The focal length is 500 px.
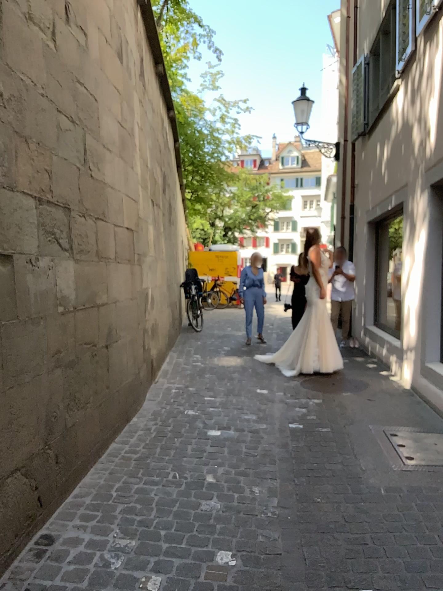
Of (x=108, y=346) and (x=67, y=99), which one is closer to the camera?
(x=67, y=99)

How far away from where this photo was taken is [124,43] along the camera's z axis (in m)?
4.55

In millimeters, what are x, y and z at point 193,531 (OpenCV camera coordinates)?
(-140, 1159, 2430)

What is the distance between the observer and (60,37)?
2920mm

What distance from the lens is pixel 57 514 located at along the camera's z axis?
2539 mm

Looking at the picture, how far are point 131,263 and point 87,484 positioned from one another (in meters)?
2.00

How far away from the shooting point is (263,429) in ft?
12.9

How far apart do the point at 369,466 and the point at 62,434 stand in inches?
75.2

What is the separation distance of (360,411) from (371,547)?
7.07 feet

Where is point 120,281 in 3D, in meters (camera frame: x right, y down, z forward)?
(-0.81, -0.10, 3.95)

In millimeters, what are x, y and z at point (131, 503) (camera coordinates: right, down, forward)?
(-490, 1128, 2678)

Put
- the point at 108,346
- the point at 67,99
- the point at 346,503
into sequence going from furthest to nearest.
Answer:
the point at 108,346
the point at 67,99
the point at 346,503

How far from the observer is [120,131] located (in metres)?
4.18

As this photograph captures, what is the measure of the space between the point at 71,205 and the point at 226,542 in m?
2.03

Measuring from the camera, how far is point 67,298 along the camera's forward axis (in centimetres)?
285

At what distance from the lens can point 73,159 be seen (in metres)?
3.04

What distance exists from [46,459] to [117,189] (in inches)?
88.3

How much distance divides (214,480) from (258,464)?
38 cm

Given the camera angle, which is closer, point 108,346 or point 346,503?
point 346,503

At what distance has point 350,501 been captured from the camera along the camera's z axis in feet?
9.01

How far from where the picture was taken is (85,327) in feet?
10.3

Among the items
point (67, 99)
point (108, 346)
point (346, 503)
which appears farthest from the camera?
point (108, 346)
